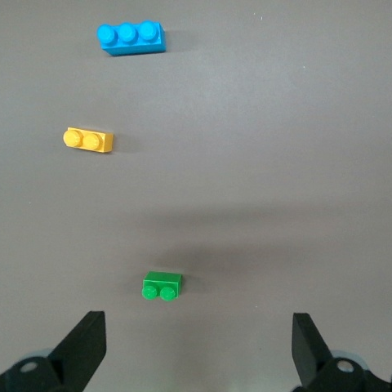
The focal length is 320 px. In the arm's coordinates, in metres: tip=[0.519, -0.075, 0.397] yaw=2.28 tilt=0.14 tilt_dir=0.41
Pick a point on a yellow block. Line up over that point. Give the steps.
Yellow block: pixel (88, 140)
Where the gripper would land: (223, 185)
Gap right in the picture ≈ -0.212 m
Gap up in the picture ≈ 0.083 m
Picture right, in the arm's axes = (cos(yaw), sin(yaw)) = (cos(2.28), sin(2.28)) = (-0.651, 0.759)
Picture up, in the arm's axes = (-sin(yaw), cos(yaw)) = (-0.759, -0.651)
Move = gap right · picture right + gap up · picture up = -0.212 · (-0.651, 0.759) + 0.083 · (-0.759, -0.651) = (0.075, -0.215) m
Target = tip + move = (0.519, -0.075) + (0.075, -0.215) = (0.594, -0.290) m
Distance to move = √(0.075² + (-0.215)²) = 0.228 m
Lined up already (within 0.02 m)? 0.228 ≥ 0.02, so no
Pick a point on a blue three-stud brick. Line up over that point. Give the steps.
Blue three-stud brick: pixel (131, 37)
Where the gripper would land: (223, 185)
Gap right in the picture ≈ -0.132 m
Gap up in the picture ≈ 0.233 m
Picture right, in the arm's axes = (cos(yaw), sin(yaw)) = (cos(2.28), sin(2.28)) = (-0.651, 0.759)
Picture up, in the arm's axes = (-sin(yaw), cos(yaw)) = (-0.759, -0.651)
Move = gap right · picture right + gap up · picture up = -0.132 · (-0.651, 0.759) + 0.233 · (-0.759, -0.651) = (-0.091, -0.252) m
Target = tip + move = (0.519, -0.075) + (-0.091, -0.252) = (0.428, -0.327) m
Distance to move = √((-0.091)² + (-0.252)²) = 0.268 m
Lined up already (within 0.02 m)? 0.268 ≥ 0.02, so no
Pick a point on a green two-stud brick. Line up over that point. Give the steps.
Green two-stud brick: pixel (163, 286)
Where the gripper would land: (223, 185)
Gap right in the picture ≈ -0.108 m
Gap up in the picture ≈ -0.169 m
Picture right, in the arm's axes = (cos(yaw), sin(yaw)) = (cos(2.28), sin(2.28)) = (-0.651, 0.759)
Picture up, in the arm's axes = (-sin(yaw), cos(yaw)) = (-0.759, -0.651)
Move = gap right · picture right + gap up · picture up = -0.108 · (-0.651, 0.759) + (-0.169) · (-0.759, -0.651) = (0.199, 0.028) m
Target = tip + move = (0.519, -0.075) + (0.199, 0.028) = (0.718, -0.047) m
Distance to move = √(0.199² + 0.028²) = 0.201 m
Lined up already (within 0.02 m)? 0.201 ≥ 0.02, so no
